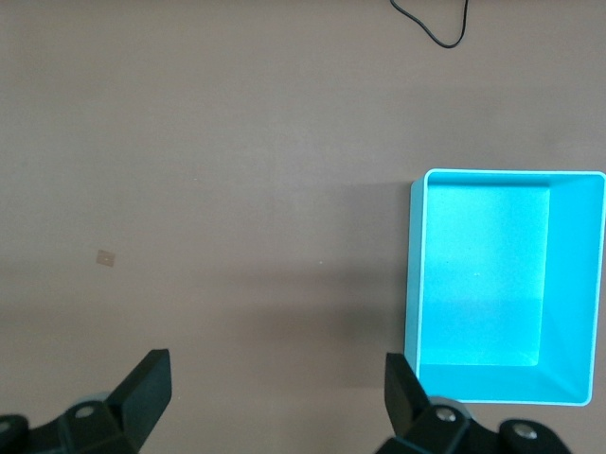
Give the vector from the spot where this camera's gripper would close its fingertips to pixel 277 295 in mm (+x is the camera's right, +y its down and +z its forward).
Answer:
(-34, 50, 434)

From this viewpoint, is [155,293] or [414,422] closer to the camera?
[414,422]

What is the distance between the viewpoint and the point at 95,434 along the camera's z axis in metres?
0.097

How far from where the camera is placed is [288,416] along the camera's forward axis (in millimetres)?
612

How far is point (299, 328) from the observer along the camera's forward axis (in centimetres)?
60.2

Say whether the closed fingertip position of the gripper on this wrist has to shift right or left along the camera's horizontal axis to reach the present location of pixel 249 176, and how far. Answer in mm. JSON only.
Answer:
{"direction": "left", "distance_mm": 78}

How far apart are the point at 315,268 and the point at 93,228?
14.56 inches

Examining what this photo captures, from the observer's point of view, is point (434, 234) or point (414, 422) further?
point (434, 234)

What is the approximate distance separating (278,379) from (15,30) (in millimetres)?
702

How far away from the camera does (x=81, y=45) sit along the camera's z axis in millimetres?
577

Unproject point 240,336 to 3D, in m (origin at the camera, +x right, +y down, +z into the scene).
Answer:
(-0.108, 0.178, 0.604)

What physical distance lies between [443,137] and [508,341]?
350 mm

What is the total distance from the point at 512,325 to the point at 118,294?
2.131 ft

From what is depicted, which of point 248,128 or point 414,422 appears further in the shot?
point 248,128

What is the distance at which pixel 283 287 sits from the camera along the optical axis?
597 mm

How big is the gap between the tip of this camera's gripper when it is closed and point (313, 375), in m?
0.481

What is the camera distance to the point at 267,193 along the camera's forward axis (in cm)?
58.8

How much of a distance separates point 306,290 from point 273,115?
11.24 inches

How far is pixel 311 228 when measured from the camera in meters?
0.590

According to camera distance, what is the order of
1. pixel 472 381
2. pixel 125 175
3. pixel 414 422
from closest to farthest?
pixel 414 422
pixel 472 381
pixel 125 175

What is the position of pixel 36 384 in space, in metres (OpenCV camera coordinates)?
(-0.456, 0.265, 0.616)

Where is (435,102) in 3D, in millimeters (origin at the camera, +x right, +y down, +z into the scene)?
(204, -199, 574)

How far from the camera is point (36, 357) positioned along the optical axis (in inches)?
24.12

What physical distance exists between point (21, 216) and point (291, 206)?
0.445 meters

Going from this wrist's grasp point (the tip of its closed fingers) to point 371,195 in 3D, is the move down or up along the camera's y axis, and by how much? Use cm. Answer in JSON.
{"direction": "up", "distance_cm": 11.3}

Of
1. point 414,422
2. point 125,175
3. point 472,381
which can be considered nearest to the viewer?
point 414,422

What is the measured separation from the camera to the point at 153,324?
1.986ft
